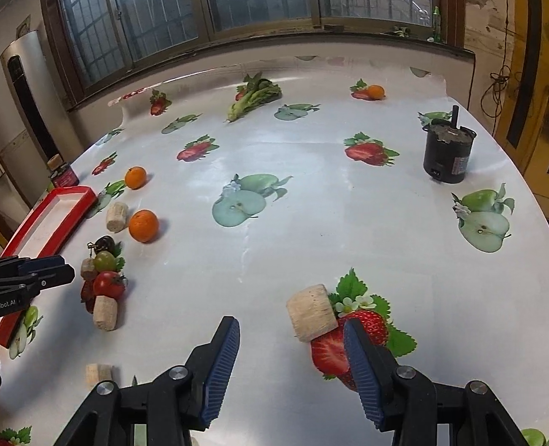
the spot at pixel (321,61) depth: 507 millimeters
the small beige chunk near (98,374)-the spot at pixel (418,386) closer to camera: the spot at pixel (418,386)
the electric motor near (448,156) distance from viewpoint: 241 millimeters
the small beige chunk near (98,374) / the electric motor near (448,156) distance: 403 millimeters
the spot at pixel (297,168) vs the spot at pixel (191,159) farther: the spot at pixel (191,159)
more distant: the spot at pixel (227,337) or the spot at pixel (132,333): the spot at pixel (132,333)
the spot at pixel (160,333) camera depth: 188 millimeters
